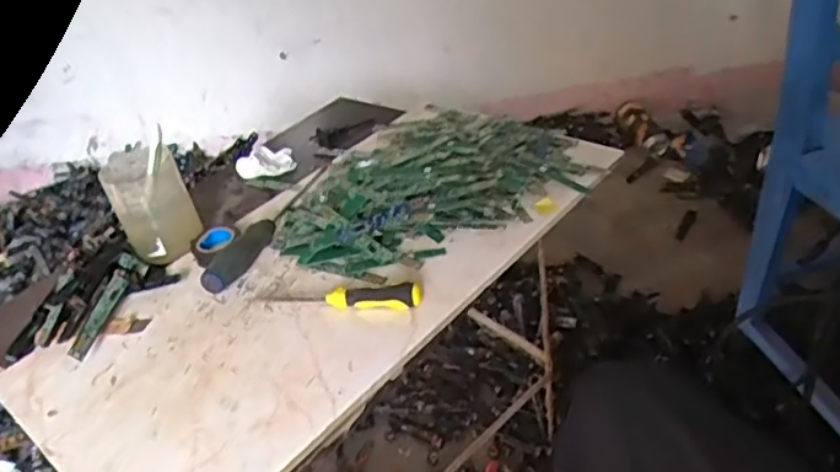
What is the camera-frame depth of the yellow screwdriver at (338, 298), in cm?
63.7
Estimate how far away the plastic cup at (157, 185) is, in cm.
73.1
